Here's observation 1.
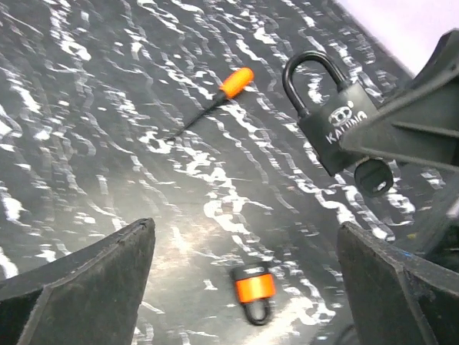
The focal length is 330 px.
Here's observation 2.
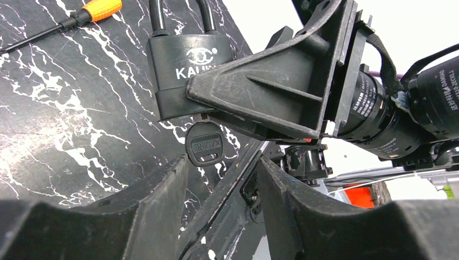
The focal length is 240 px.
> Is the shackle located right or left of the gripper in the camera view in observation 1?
Right.
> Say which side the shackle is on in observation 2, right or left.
Left.
